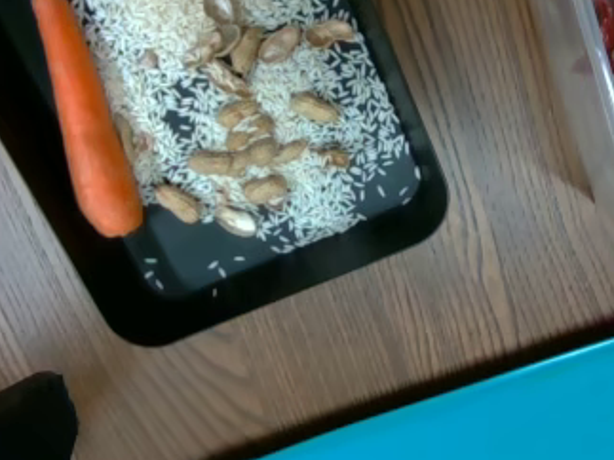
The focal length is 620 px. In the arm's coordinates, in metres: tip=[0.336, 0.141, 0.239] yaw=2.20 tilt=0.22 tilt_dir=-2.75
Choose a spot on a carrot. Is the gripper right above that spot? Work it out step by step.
Carrot: at (103, 177)
Spot straight below the gripper: (345, 145)
Gap right in the picture ~ -0.121 m
Gap up in the picture ~ -0.013 m
Picture right, in the arm's axes = (cos(yaw), sin(yaw)) = (cos(2.20), sin(2.20)) = (-0.589, 0.808)
Picture up, in the arm's axes = (-sin(yaw), cos(yaw)) = (-0.808, -0.589)
Move = gap right * picture right + gap up * picture up = -0.121 * (-0.589, 0.808) + (-0.013) * (-0.808, -0.589) = (0.082, -0.090) m
New position = tip + move = (0.336, 0.141) + (0.082, -0.090) = (0.418, 0.051) m
Distance to move = sqrt(0.082**2 + (-0.090)**2) = 0.122 m
Lined up (within 0.02 m)? 0.122 >= 0.02, so no
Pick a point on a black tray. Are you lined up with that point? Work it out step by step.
Black tray: at (166, 303)
Spot straight below the gripper: (345, 145)
Gap right in the picture ~ -0.101 m
Gap up in the picture ~ -0.092 m
Picture right, in the arm's axes = (cos(yaw), sin(yaw)) = (cos(2.20), sin(2.20)) = (-0.589, 0.808)
Picture up, in the arm's axes = (-sin(yaw), cos(yaw)) = (-0.808, -0.589)
Move = gap right * picture right + gap up * picture up = -0.101 * (-0.589, 0.808) + (-0.092) * (-0.808, -0.589) = (0.134, -0.027) m
New position = tip + move = (0.336, 0.141) + (0.134, -0.027) = (0.470, 0.114) m
Distance to move = sqrt(0.134**2 + (-0.027)**2) = 0.137 m
Lined up (within 0.02 m)? 0.137 >= 0.02, so no
